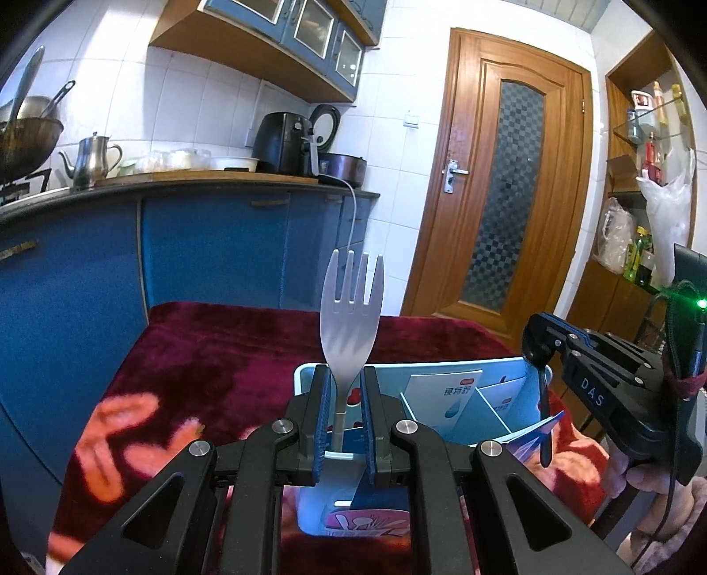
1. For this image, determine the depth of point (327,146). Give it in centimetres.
~134.6 centimetres
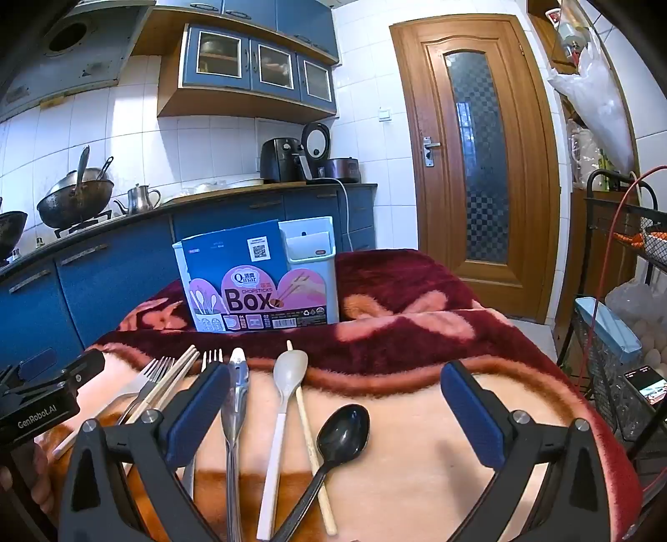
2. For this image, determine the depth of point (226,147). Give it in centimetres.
~117.9 centimetres
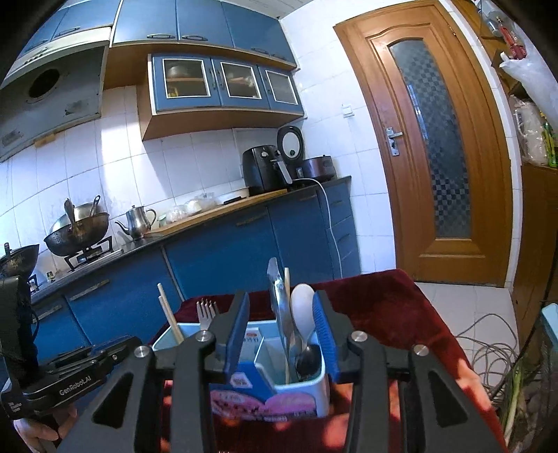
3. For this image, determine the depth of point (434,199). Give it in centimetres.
~102.0 centimetres
